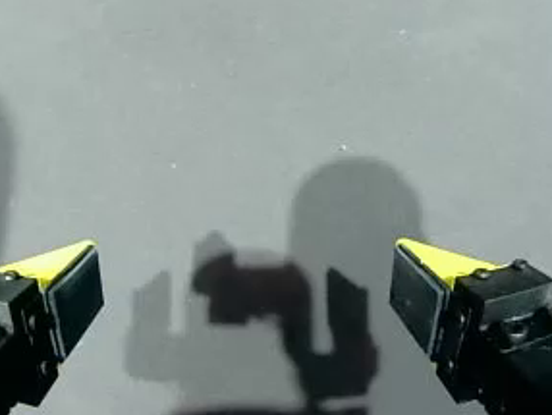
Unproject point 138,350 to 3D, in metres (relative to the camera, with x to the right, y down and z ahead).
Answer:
(-0.076, 0.086, 0.218)

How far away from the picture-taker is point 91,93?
23.8 centimetres

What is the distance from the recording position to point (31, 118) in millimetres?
238

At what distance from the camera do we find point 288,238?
22.4cm

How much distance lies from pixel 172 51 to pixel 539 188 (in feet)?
0.83

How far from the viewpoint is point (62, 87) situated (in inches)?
9.44

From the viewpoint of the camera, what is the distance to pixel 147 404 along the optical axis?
0.21 metres

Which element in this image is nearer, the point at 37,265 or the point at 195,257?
the point at 37,265

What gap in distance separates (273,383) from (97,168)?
0.16 metres

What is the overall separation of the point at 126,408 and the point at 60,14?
274 millimetres

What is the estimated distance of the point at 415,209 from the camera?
223mm

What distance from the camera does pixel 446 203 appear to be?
22.3cm

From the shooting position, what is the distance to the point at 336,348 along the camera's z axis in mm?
215

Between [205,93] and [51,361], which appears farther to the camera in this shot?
[205,93]

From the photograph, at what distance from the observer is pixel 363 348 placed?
0.21 m

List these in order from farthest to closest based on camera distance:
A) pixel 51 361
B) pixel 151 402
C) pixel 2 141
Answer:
pixel 2 141
pixel 151 402
pixel 51 361

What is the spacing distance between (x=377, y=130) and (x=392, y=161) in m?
0.02

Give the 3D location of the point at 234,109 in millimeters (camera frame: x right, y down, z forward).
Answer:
(-24, -58, 234)

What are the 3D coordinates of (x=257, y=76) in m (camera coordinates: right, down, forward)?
(-0.011, -0.078, 0.236)

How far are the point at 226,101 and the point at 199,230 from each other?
7.8cm

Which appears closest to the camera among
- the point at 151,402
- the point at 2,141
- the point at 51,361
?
the point at 51,361

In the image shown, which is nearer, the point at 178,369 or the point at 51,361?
the point at 51,361

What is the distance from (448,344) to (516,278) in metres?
0.02
